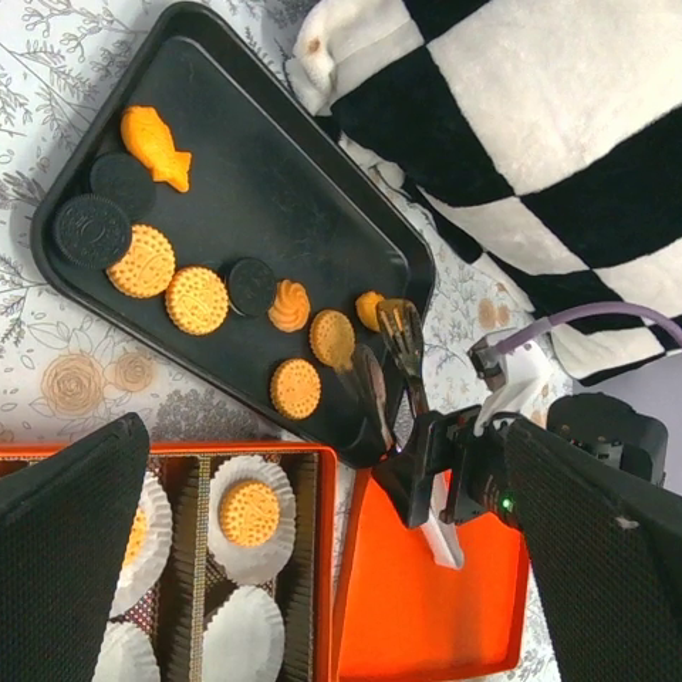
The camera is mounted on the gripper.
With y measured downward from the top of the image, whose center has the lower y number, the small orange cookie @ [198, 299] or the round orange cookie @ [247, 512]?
the small orange cookie

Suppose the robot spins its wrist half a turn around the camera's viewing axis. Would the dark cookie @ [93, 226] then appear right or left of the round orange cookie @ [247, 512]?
right

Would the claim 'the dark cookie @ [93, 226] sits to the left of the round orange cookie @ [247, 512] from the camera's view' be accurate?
yes

